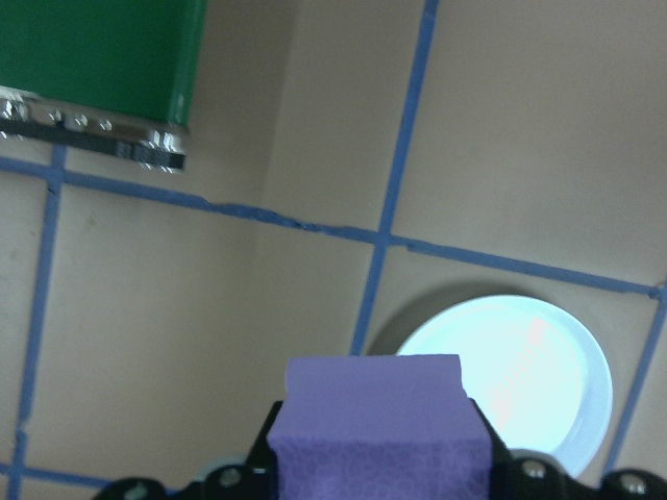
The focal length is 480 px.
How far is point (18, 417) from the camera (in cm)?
37.2
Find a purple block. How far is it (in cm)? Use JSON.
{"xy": [388, 427], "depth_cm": 12.7}
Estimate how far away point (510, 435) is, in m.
0.40
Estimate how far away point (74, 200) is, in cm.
34.7
